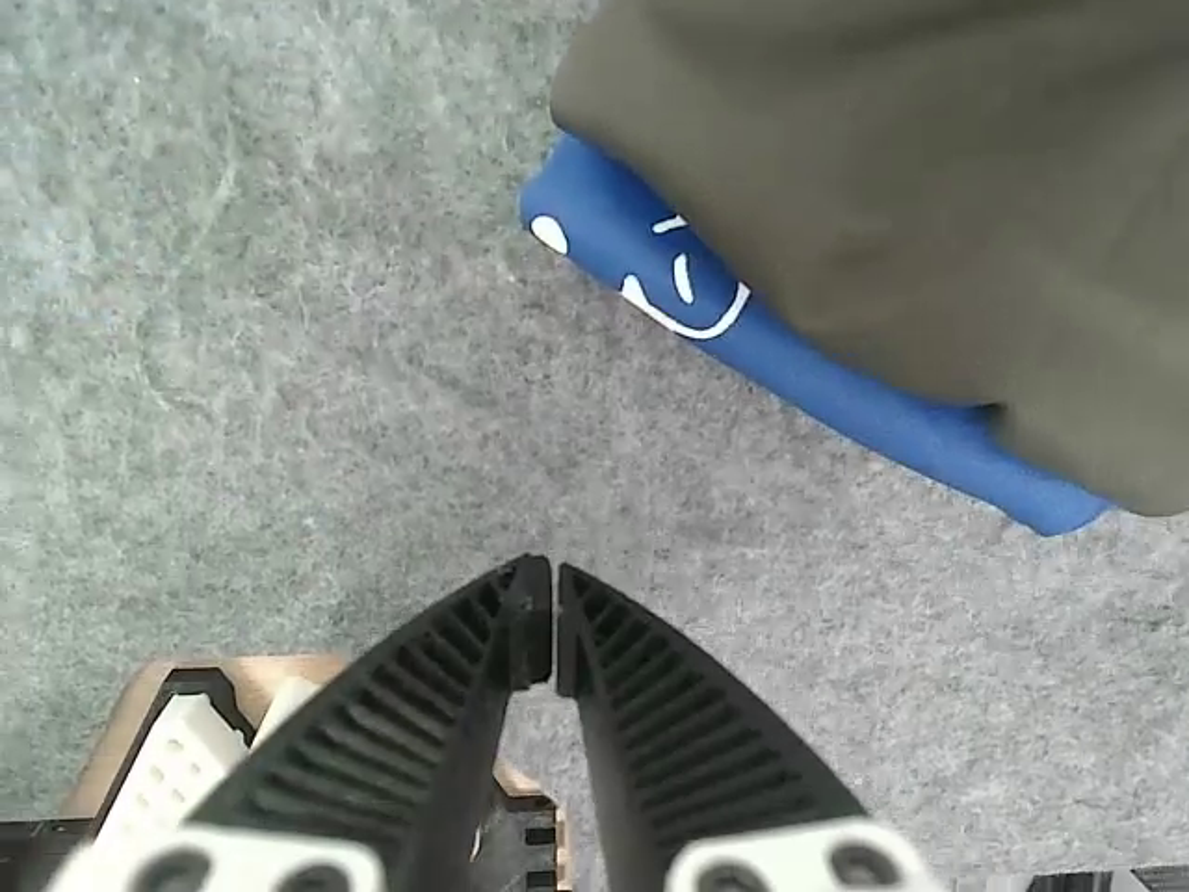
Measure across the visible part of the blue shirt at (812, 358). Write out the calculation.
Actual size ≈ 14.3 cm
Edges: (537, 175), (1069, 530)
Apparent size = √((1069 − 537)² + (530 − 175)²) = 640 px
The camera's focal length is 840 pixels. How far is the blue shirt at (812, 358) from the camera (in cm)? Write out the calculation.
Distance = focal length × actual size ÷ apparent size = 840 × 14.3 ÷ 640 = 18.8 cm
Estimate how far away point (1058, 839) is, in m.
0.297
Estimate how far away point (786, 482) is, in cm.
24.8
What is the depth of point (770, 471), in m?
0.246
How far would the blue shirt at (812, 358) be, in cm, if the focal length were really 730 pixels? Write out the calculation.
Distance = focal length × actual size ÷ apparent size = 730 × 14.3 ÷ 640 = 16.3 cm
